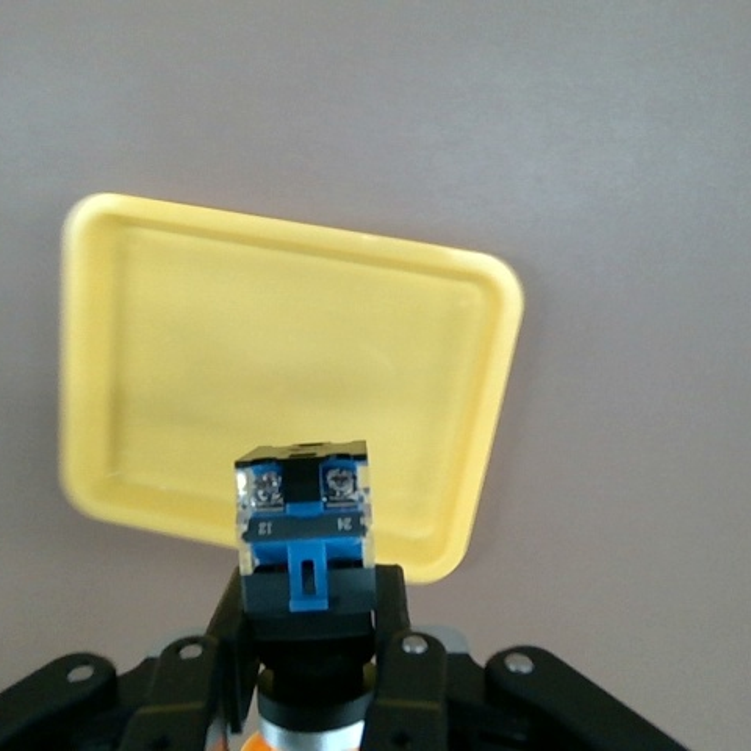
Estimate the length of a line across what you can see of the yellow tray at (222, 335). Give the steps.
Physical size ≈ 33.0 cm
Edges: (63, 352), (495, 425)
Size in the image = √((495 − 63)² + (425 − 352)²) = 438 px
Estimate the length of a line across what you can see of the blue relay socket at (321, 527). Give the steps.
Physical size ≈ 2.7 cm
Edges: (239, 532), (370, 525)
Size in the image = √((370 − 239)² + (532 − 525)²) = 131 px
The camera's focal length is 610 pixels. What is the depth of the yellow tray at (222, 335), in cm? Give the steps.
Distance from the camera = focal length × physical size / size in the image = 610 × 33.0 / 438 = 46.0 cm
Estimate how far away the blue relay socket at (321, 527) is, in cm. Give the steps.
Distance from the camera = focal length × physical size / size in the image = 610 × 2.7 / 131 = 12.6 cm
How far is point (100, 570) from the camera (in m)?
0.547
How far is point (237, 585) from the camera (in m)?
0.146
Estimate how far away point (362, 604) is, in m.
0.125
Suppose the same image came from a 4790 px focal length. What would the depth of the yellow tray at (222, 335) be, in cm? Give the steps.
Distance from the camera = focal length × physical size / size in the image = 4790 × 33.0 / 438 = 360.9 cm
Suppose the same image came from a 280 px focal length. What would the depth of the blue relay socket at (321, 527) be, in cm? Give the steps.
Distance from the camera = focal length × physical size / size in the image = 280 × 2.7 / 131 = 5.8 cm
